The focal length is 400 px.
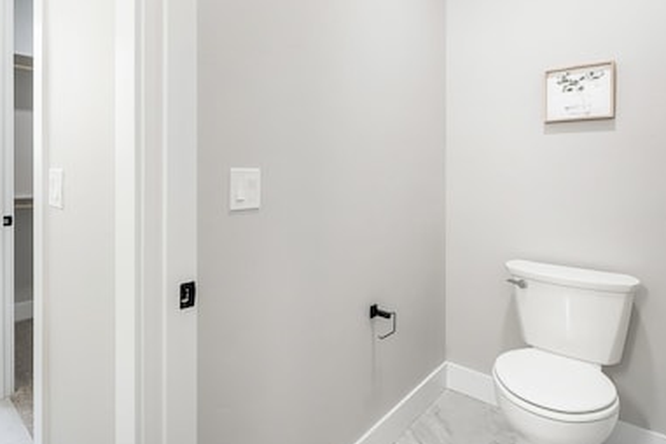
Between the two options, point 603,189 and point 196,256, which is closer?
point 196,256

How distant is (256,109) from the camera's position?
105 cm

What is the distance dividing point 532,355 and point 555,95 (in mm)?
1104

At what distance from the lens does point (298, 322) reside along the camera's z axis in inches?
51.0

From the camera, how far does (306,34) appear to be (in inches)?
47.8

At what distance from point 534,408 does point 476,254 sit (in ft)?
2.90

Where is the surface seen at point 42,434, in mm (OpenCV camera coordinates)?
(-909, 659, 1165)

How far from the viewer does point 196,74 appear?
84 centimetres

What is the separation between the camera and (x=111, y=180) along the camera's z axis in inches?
32.7

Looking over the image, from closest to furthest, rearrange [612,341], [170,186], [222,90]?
1. [170,186]
2. [222,90]
3. [612,341]

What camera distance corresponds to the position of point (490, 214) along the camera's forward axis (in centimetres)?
222

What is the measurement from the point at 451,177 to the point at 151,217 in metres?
1.81

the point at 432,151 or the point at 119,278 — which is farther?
the point at 432,151

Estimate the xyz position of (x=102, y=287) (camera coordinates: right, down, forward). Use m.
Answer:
(-0.56, 0.16, 0.89)

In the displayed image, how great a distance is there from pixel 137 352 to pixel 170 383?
11 centimetres

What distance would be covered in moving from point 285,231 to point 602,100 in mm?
1511

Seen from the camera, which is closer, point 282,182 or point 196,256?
point 196,256

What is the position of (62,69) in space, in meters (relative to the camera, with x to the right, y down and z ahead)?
(-0.78, -0.43, 0.96)

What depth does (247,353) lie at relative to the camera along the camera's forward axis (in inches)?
43.7

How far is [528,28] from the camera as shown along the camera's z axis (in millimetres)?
2013

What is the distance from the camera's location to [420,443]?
196 centimetres

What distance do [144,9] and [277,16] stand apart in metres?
0.47

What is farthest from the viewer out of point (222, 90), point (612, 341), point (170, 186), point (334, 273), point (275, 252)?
point (612, 341)
